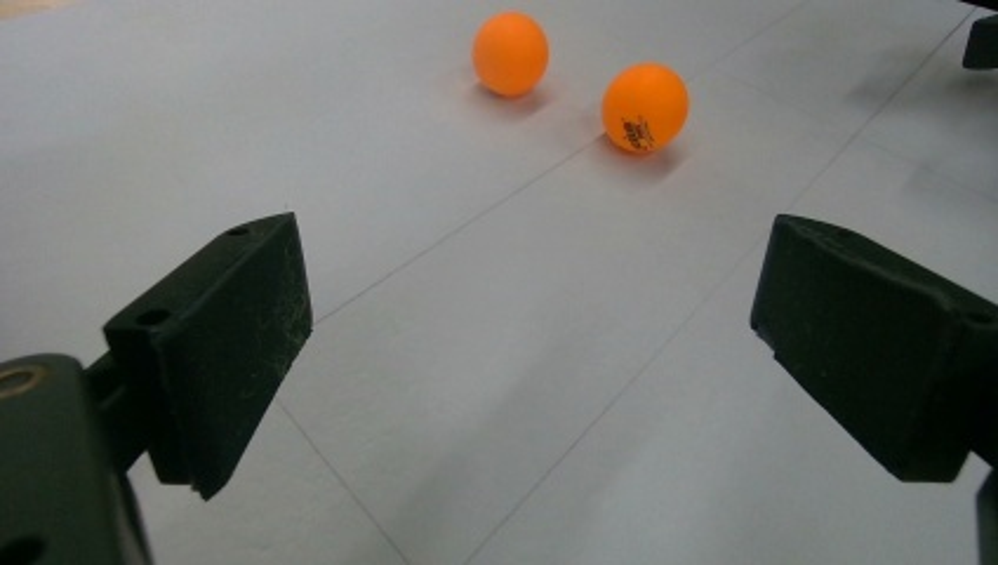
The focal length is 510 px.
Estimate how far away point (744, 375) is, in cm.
17.9
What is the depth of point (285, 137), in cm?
24.2
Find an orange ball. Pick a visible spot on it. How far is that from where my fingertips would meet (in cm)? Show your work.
Where the fingertips would meet: pixel (521, 260), depth ≈ 10.8 cm
Orange ball: pixel (511, 41), depth ≈ 24.9 cm
Ahead = object depth - fingertip depth = 24.9 - 10.8 = 14.1 cm
Right of the fingertips ≈ 0.2 cm
Down from the fingertips ≈ -11.3 cm
Total distance = √(ahead² + right² + down²) = √(14.1² + 0.2² + (-11.3)²) = 18.1 cm
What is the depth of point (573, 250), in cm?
21.1
